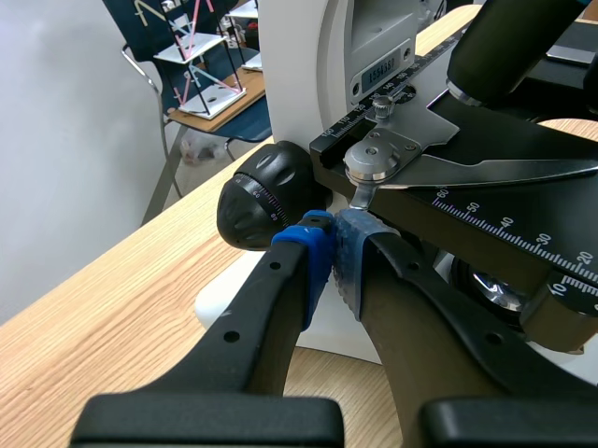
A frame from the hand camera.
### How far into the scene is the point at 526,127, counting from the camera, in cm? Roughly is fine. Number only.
12

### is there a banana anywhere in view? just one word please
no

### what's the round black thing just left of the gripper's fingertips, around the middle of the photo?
it's a black knob on the side of the microscope.

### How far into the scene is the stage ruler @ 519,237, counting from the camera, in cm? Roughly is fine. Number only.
10

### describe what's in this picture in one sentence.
a black gripper with blue-tipped fingers is reaching toward a white and black microscope on a light wooden table.

